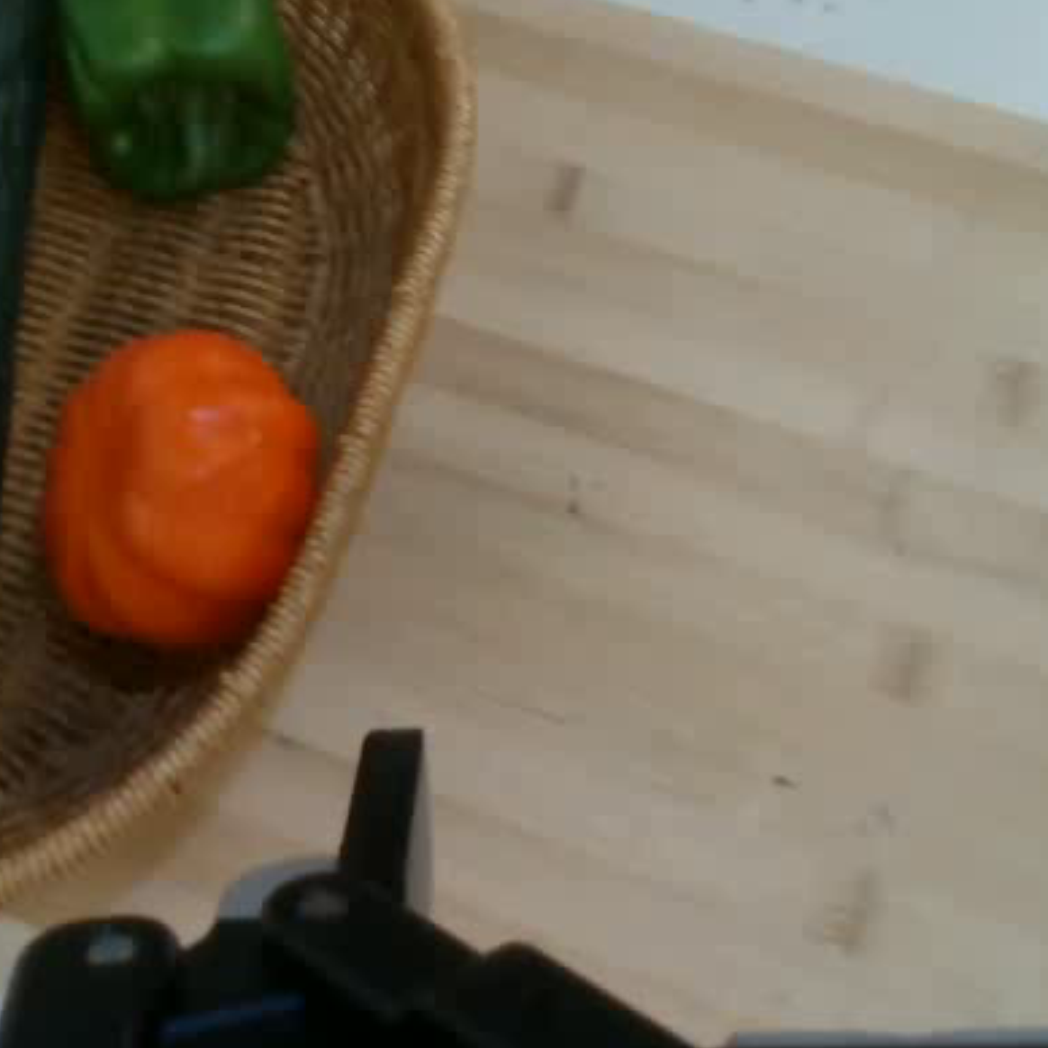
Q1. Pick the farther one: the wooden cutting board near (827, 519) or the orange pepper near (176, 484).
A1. The wooden cutting board.

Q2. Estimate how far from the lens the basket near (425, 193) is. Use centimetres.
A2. ~46.0 cm.

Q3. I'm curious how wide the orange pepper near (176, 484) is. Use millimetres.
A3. ~73 mm.

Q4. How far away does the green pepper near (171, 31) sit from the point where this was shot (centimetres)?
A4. ~46.6 cm.

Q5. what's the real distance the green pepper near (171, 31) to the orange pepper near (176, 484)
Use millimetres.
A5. ~144 mm.

